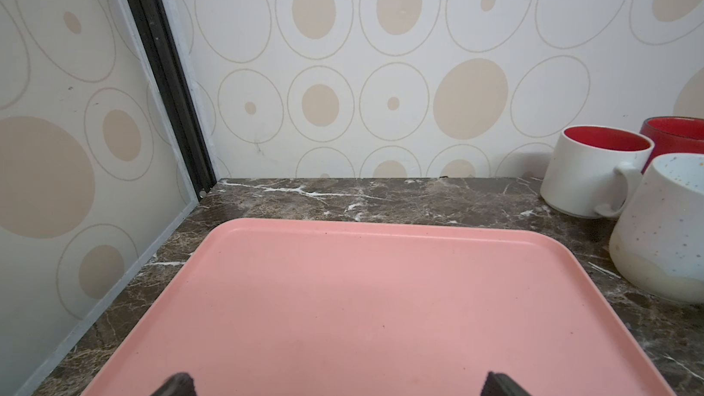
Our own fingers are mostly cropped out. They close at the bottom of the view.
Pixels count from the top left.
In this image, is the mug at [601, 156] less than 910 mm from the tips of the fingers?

yes

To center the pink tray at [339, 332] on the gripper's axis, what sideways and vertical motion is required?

2 mm to the right and 91 mm down

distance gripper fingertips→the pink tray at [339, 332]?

146 mm

